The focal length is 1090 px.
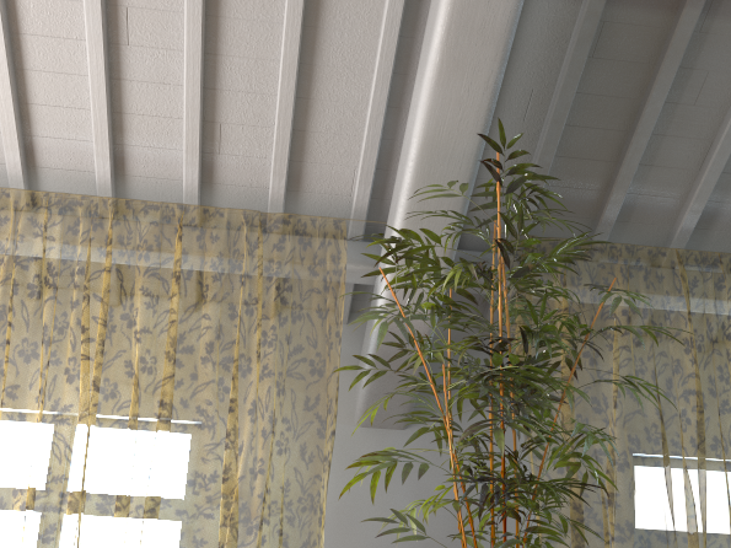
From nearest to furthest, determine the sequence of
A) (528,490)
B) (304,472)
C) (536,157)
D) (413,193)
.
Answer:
(528,490), (413,193), (536,157), (304,472)

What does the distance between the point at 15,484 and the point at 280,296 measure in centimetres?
360

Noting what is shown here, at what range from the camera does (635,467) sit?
421 inches

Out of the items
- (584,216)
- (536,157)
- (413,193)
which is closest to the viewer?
(413,193)

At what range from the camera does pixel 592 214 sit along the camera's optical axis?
5.66 metres

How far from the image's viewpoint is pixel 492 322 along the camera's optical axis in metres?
4.45

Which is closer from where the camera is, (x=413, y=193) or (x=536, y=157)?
(x=413, y=193)

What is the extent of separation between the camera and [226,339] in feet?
41.7

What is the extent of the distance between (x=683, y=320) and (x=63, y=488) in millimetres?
7029

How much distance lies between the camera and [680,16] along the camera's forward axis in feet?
15.3

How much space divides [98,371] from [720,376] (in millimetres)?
11771

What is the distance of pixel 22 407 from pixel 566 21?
32.8 ft

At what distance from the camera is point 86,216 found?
12863 mm

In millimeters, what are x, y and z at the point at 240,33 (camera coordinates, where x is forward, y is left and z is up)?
(4820, 558, 1070)

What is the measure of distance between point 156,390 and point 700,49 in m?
8.86

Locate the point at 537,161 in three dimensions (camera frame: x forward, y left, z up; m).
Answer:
(5.30, -0.84, 0.55)

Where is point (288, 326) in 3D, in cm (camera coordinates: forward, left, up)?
(1216, 86, -57)

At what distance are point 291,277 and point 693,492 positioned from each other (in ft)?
15.5

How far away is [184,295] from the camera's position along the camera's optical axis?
42.6 feet

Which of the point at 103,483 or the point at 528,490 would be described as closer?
the point at 528,490

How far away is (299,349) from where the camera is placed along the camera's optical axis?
12426mm

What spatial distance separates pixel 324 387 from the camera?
12.2m

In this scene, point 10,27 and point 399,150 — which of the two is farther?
point 399,150
